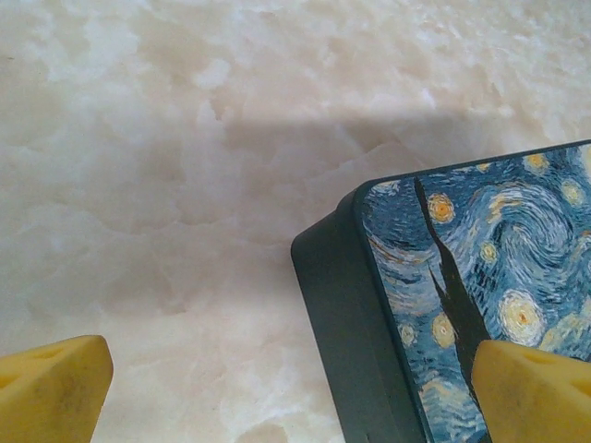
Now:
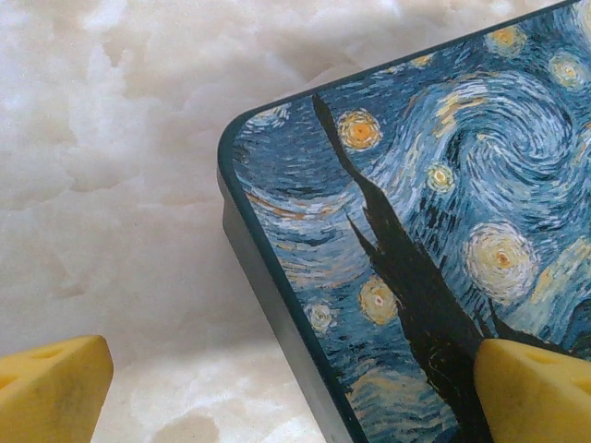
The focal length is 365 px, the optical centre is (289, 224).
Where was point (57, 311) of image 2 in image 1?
[164, 325]
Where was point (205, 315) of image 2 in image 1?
[281, 339]
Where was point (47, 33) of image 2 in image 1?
[166, 85]
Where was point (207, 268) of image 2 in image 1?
[284, 299]
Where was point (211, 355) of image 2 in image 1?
[284, 374]
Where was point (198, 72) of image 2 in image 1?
[283, 134]
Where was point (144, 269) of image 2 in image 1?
[235, 295]
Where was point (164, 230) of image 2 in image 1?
[252, 264]
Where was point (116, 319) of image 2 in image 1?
[211, 337]
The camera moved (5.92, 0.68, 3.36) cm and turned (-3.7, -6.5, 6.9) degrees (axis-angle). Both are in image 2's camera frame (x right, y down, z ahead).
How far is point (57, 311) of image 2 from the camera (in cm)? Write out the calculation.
Match in image 1: (164, 325)
Lens distortion: small
With the camera's turn undone = (164, 325) rotated by (3.7, 6.5, -6.9) degrees = (221, 309)
Disparity in x = 221 − 57 = 164 px
Pixels from centre = 221 − 289 = -68 px
Depth = (focal length × move right − pixels from centre × move ahead) / disparity = (365 × 5.92 − (-68) × 3.36) / 164 = (2160.8 − (-228.48)) / 164 = 2389.28 / 164 = 14.6 cm
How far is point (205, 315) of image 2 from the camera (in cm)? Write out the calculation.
Match in image 1: (281, 339)
Lens distortion: small
With the camera's turn undone = (281, 339) rotated by (3.7, 6.5, -6.9) degrees = (335, 312)
Disparity in x = 335 − 205 = 130 px
Pixels from centre = 335 − 289 = 46 px
Depth = (focal length × move right − pixels from centre × move ahead) / disparity = (365 × 5.92 − 46 × 3.36) / 130 = (2160.8 − 154.56) / 130 = 2006.24 / 130 = 15.4 cm
